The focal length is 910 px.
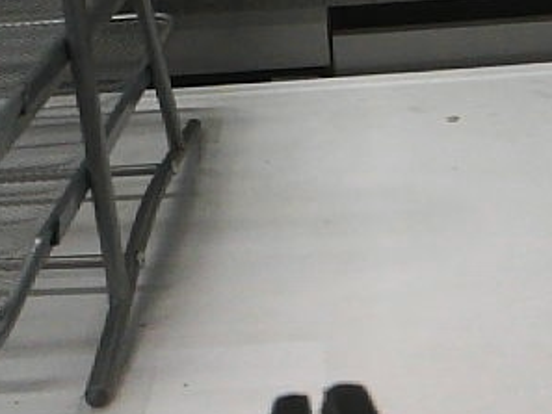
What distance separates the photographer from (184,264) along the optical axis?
19.10 inches

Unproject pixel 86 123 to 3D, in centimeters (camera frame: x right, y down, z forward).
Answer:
(-8.5, -3.7, 41.3)

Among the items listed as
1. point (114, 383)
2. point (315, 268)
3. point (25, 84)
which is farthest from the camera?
point (315, 268)

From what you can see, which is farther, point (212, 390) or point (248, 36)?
point (248, 36)

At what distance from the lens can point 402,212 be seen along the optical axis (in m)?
0.510

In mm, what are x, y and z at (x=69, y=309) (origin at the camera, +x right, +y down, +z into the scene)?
(-102, 51, 459)

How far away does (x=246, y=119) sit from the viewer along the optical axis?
0.640 meters

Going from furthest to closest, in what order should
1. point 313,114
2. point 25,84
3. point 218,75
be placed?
1. point 218,75
2. point 313,114
3. point 25,84

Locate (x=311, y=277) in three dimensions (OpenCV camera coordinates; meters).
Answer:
(0.018, 0.036, 0.462)

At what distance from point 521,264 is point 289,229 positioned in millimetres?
129

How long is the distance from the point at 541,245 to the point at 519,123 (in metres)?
0.150

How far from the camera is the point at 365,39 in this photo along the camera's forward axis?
68.8cm

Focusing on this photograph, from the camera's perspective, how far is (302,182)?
554 mm

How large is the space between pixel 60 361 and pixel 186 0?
0.335 metres

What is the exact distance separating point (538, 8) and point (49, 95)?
0.424 metres

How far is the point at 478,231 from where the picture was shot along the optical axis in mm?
484

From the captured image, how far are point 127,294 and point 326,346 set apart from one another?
9.9 centimetres

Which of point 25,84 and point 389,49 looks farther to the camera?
point 389,49

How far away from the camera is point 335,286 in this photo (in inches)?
17.78

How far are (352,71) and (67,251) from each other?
0.995 ft

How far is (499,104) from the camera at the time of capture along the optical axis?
24.35 inches

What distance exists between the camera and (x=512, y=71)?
66.8 cm

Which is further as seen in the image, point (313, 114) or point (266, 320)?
point (313, 114)
